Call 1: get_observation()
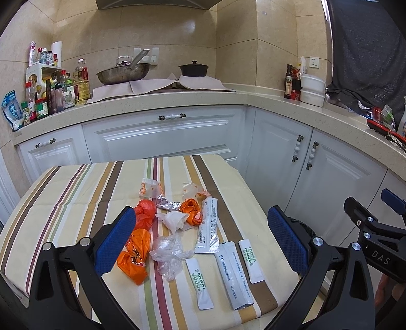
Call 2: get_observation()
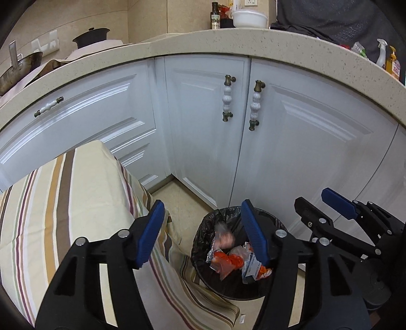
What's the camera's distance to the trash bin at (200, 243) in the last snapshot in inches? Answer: About 14 in
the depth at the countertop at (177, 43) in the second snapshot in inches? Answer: About 14 in
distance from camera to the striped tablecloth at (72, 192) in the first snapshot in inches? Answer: About 14 in
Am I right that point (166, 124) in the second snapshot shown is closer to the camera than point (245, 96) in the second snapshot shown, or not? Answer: No
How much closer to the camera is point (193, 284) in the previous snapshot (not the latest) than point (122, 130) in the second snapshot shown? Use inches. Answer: 14 in
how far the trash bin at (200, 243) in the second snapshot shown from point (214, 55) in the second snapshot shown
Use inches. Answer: About 19 in
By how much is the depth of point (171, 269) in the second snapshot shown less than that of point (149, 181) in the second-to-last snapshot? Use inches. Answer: 5 in
